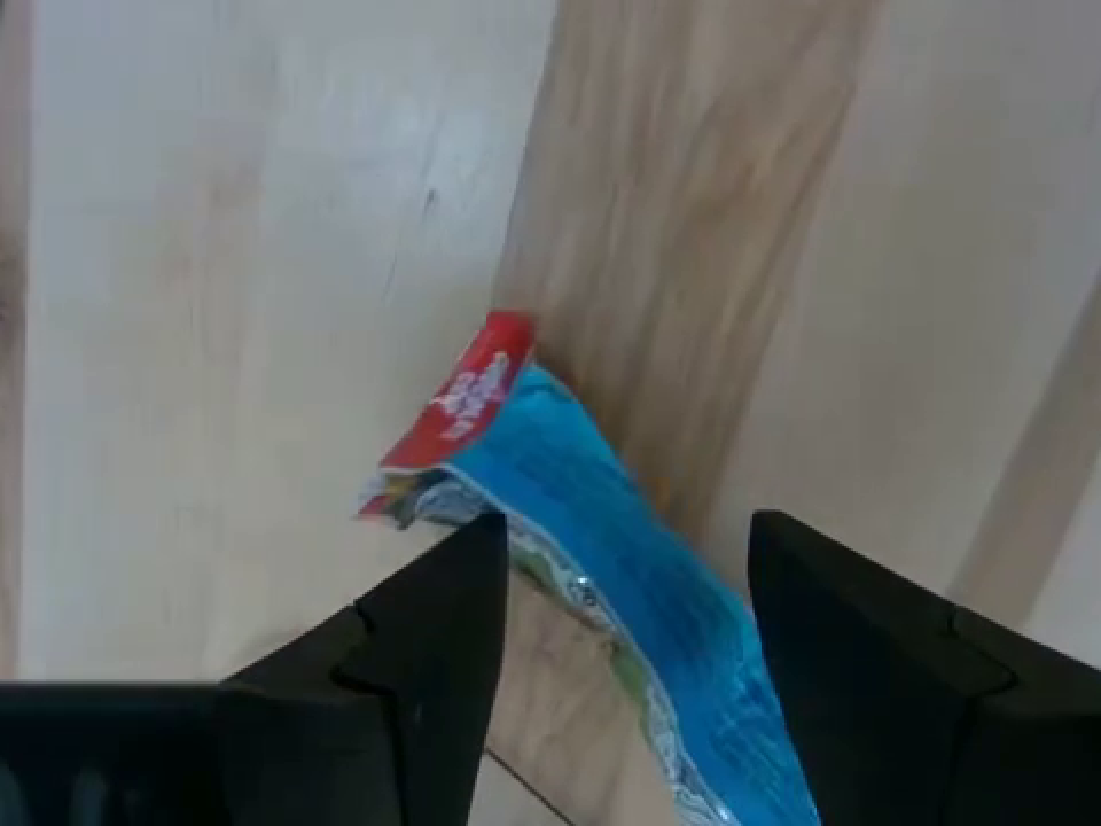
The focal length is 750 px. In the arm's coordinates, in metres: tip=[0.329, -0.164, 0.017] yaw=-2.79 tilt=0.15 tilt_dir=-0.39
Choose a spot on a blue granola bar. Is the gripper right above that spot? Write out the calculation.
Blue granola bar: at (615, 572)
Where the gripper would land: (634, 525)
Offset right in the picture ≈ -0.003 m
Offset up in the picture ≈ -0.006 m
Picture right, in the arm's axes = (cos(yaw), sin(yaw)) = (cos(-2.79), sin(-2.79)) = (-0.939, -0.344)
Picture up, in the arm's axes = (-sin(yaw), cos(yaw)) = (0.344, -0.939)
Move = offset right * picture right + offset up * picture up = -0.003 * (-0.939, -0.344) + (-0.006) * (0.344, -0.939) = (0.001, 0.007) m
New position = tip + move = (0.329, -0.164) + (0.001, 0.007) = (0.330, -0.157) m
Length of the move = sqrt(0.001^2 + 0.007^2) = 0.007 m
Lined up (within 0.02 m)? 0.007 < 0.02, so yes
